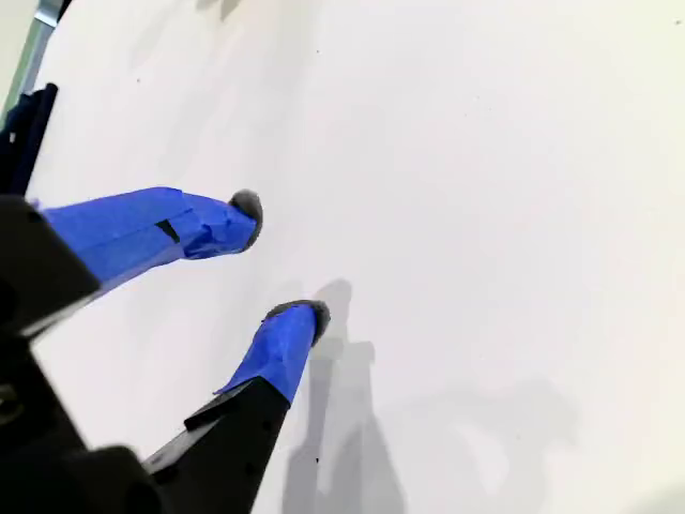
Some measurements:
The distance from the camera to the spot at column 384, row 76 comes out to 17 cm.
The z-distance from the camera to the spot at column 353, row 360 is 15 cm.
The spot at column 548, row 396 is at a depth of 11 cm.
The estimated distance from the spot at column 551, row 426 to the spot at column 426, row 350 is 4 cm.
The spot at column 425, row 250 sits 14 cm from the camera.
